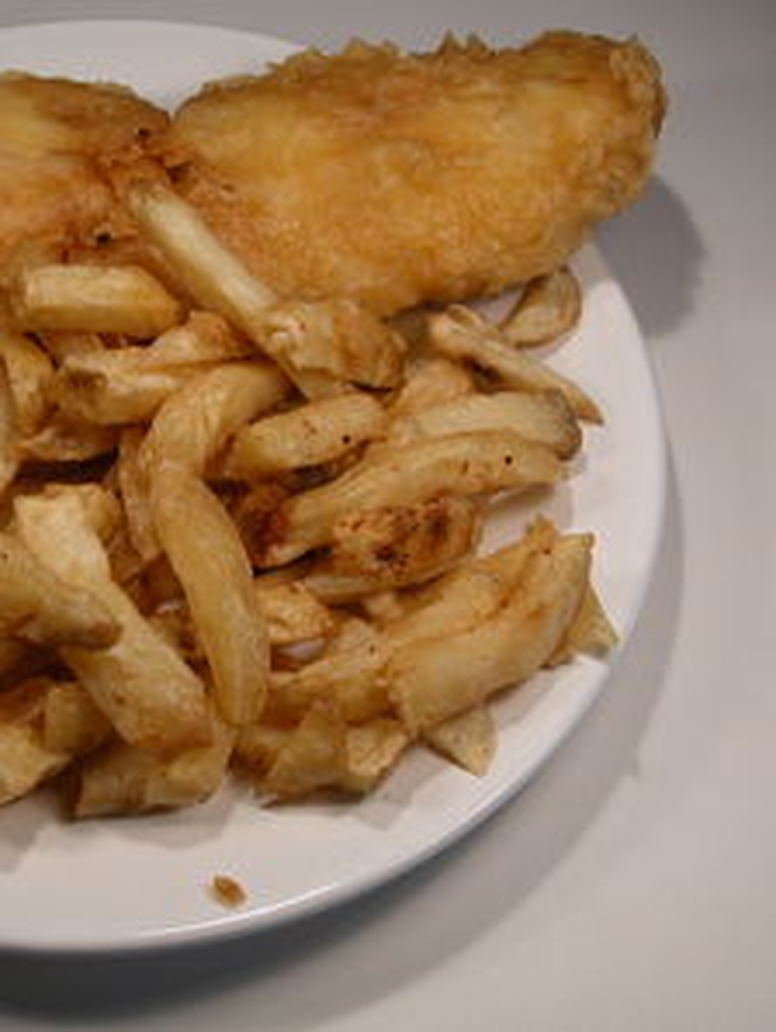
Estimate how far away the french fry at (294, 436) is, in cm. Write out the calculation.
Edges: (222, 464), (388, 415)
Real size ≈ 4.0 cm
Size in the image = √((388 - 222)² + (464 - 415)²) = 173 px
Focal length ≈ 2000 px
Distance = focal length · real size / size in the image = 2000 · 4.0 / 173 = 46.2 cm
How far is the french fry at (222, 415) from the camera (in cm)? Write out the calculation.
Edges: (146, 471), (261, 364)
Real size ≈ 3.6 cm
Size in the image = √((261 - 146)² + (471 - 364)²) = 157 px
Distance = focal length · real size / size in the image = 2000 · 3.6 / 157 = 45.9 cm
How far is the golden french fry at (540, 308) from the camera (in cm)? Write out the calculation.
Edges: (503, 336), (579, 284)
Real size ≈ 2.3 cm
Size in the image = √((579 - 503)² + (336 - 284)²) = 92 px
Distance = focal length · real size / size in the image = 2000 · 2.3 / 92 = 50.0 cm
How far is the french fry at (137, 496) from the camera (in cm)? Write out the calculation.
Edges: (127, 429), (144, 565)
Real size ≈ 3.2 cm
Size in the image = √((144 - 127)² + (565 - 429)²) = 137 px
Distance = focal length · real size / size in the image = 2000 · 3.2 / 137 = 46.7 cm
